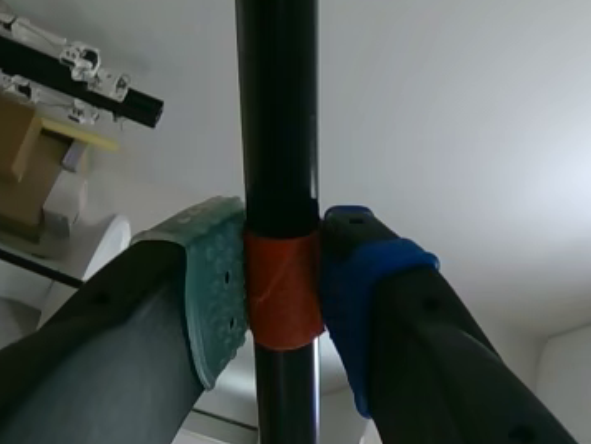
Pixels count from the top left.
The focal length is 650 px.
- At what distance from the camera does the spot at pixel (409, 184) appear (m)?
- 2.09 m
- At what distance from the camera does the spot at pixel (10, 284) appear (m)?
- 2.24 m
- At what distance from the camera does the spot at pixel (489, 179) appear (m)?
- 1.92 m
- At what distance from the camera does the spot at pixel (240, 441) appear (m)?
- 2.59 m
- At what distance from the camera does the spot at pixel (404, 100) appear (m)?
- 1.73 m
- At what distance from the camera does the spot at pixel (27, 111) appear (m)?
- 2.25 m
